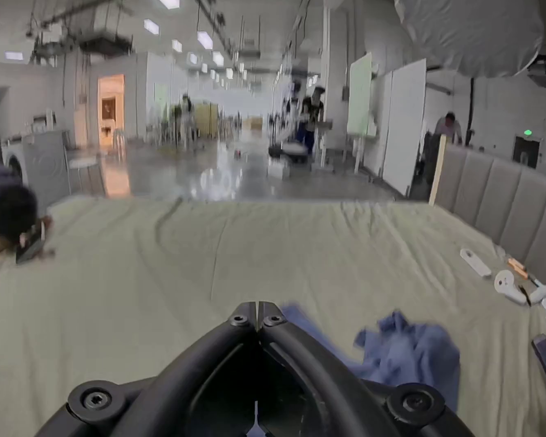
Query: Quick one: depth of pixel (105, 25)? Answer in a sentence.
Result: It's 3.69 metres away.
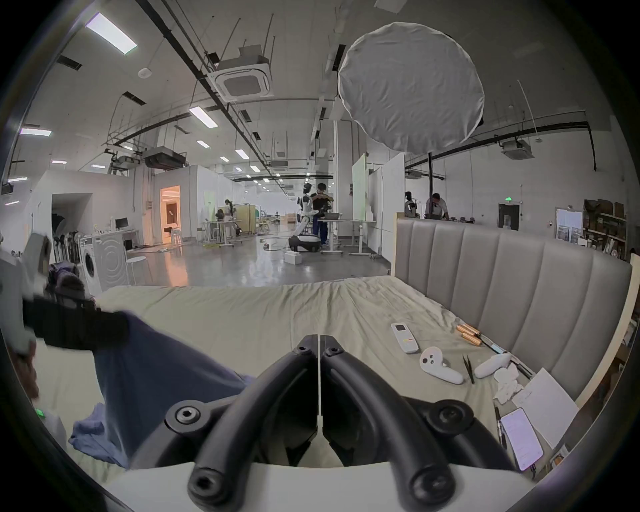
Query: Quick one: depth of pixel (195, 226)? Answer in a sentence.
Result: It's 5.94 metres away.
